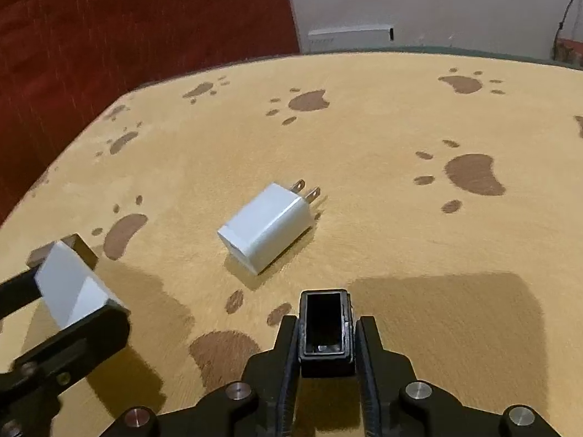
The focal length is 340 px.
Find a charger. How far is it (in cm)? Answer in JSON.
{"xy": [266, 226], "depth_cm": 16.6}
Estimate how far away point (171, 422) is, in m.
0.068
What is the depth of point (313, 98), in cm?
29.3
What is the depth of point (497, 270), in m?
0.152
